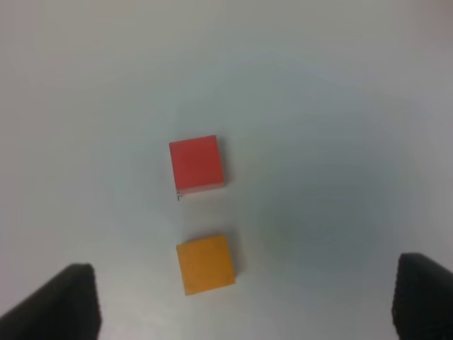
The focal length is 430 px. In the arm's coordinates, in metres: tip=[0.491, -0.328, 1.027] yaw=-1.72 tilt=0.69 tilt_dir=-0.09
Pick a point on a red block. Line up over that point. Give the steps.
Red block: pixel (195, 157)
Spot straight below the gripper: (235, 292)
Offset right in the image ≈ -0.032 m
Offset up in the image ≈ 0.110 m
Image right, in the arm's axes = (cos(yaw), sin(yaw)) = (cos(-1.72), sin(-1.72)) = (-0.149, -0.989)
Image up, in the arm's axes = (-sin(yaw), cos(yaw)) = (0.989, -0.149)
Move = offset right × image right + offset up × image up = -0.032 × (-0.149, -0.989) + 0.110 × (0.989, -0.149) = (0.114, 0.015) m
Goal = tip + move = (0.491, -0.328) + (0.114, 0.015) = (0.605, -0.313) m
Distance to move = √(0.114² + 0.015²) = 0.115 m
Lined up already (within 0.02 m)? 0.115 ≥ 0.02, so no
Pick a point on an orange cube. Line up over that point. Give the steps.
Orange cube: pixel (205, 258)
Spot straight below the gripper: (235, 292)
Offset right in the image ≈ -0.023 m
Offset up in the image ≈ 0.026 m
Image right, in the arm's axes = (cos(yaw), sin(yaw)) = (cos(-1.72), sin(-1.72)) = (-0.149, -0.989)
Image up, in the arm's axes = (-sin(yaw), cos(yaw)) = (0.989, -0.149)
Move = offset right × image right + offset up × image up = -0.023 × (-0.149, -0.989) + 0.026 × (0.989, -0.149) = (0.029, 0.019) m
Goal = tip + move = (0.491, -0.328) + (0.029, 0.019) = (0.520, -0.309) m
Distance to move = √(0.029² + 0.019²) = 0.035 m
Lined up already (within 0.02 m)? 0.035 ≥ 0.02, so no
